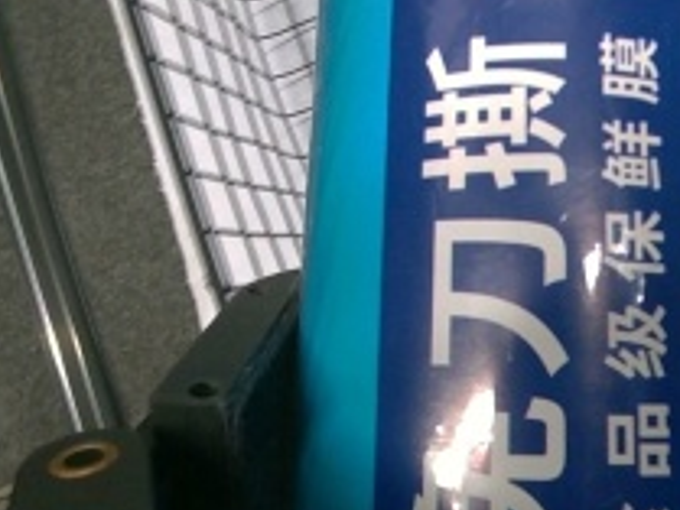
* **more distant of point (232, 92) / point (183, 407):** point (232, 92)
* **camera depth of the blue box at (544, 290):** 6.2 cm
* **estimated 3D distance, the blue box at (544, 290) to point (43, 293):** 115.9 cm
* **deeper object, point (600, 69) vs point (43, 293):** point (43, 293)
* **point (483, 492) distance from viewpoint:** 6.0 cm
